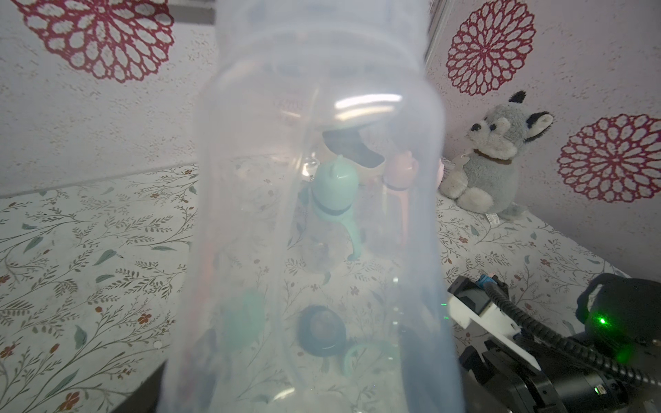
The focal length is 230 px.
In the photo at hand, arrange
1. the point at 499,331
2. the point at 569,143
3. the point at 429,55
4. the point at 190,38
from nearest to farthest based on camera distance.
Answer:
1. the point at 499,331
2. the point at 190,38
3. the point at 569,143
4. the point at 429,55

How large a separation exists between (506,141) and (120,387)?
0.731 metres

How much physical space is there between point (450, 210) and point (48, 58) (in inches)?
32.48

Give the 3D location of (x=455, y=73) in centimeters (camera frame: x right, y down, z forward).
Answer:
(43.3, -37.4, 70.6)

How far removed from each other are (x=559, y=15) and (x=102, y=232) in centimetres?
100.0

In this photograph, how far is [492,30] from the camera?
606 millimetres

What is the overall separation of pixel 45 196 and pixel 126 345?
0.355 m

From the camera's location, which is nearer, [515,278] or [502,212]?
[515,278]

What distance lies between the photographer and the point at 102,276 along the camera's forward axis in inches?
13.53

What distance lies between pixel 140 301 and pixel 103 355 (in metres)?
0.065

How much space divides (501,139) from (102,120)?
81.9cm

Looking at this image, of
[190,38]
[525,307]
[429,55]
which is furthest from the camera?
[429,55]

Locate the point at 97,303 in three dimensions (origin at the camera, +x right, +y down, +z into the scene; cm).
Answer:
(-29.8, 12.8, 31.7)

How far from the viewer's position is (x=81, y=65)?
0.405 metres

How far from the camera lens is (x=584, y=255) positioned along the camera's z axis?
1.661 ft

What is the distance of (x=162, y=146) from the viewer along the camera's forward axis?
542mm

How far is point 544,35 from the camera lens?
52.9cm

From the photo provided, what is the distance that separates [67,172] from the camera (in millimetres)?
479

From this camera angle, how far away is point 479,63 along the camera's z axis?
64.8 cm

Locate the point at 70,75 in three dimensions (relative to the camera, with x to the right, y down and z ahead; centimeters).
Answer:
(-43.0, -21.3, 40.6)

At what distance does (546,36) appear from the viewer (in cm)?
52.8

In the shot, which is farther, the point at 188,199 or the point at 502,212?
the point at 502,212

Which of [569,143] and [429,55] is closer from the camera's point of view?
[569,143]
